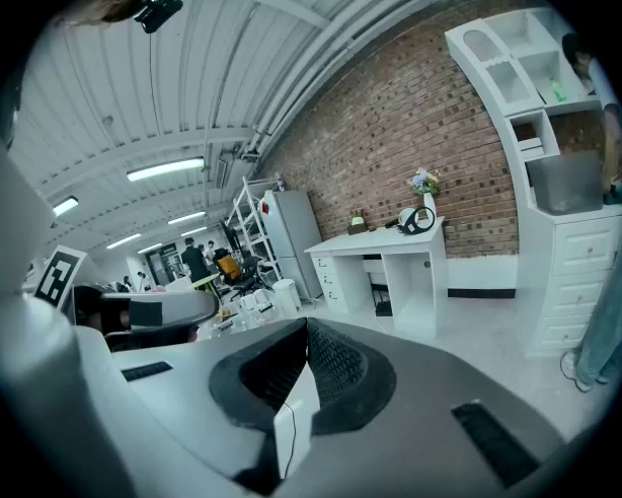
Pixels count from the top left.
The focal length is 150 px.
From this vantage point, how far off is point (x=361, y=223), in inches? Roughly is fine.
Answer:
59 in.
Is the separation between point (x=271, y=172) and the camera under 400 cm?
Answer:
Yes.
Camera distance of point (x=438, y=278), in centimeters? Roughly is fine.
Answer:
79 cm.
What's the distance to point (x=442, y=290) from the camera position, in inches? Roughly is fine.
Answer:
34 in.
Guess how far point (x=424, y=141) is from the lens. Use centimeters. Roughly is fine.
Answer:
88 cm.
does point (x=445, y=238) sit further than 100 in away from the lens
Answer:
No.
